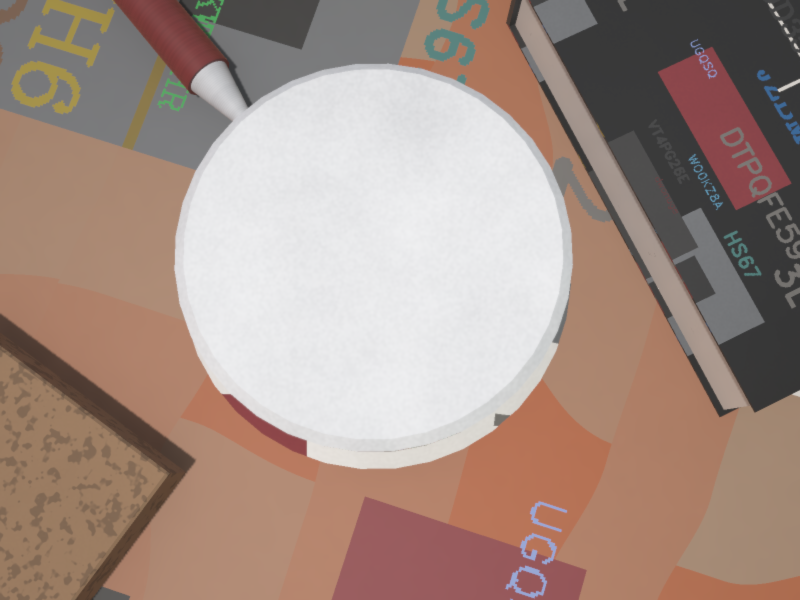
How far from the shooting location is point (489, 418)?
16.7 centimetres

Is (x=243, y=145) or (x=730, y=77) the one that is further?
(x=730, y=77)

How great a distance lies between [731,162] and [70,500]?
0.208 metres

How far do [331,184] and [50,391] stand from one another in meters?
0.137

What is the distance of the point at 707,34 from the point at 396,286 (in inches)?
6.38

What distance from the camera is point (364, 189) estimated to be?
0.514ft

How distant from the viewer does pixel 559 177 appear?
0.286 metres

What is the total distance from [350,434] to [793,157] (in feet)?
0.572

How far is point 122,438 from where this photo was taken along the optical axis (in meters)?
0.252

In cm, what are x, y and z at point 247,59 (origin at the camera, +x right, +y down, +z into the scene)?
(-5.0, -7.8, 29.3)

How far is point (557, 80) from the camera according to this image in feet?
0.920

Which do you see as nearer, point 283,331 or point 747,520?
point 283,331

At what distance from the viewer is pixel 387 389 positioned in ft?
0.494

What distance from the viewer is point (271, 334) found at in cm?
15.2

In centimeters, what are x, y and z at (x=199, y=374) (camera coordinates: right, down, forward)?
(-6.1, 2.3, 27.5)

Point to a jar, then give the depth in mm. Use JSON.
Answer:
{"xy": [374, 265], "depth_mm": 154}

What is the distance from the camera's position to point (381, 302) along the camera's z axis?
15.3cm

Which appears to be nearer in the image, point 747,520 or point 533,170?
point 533,170
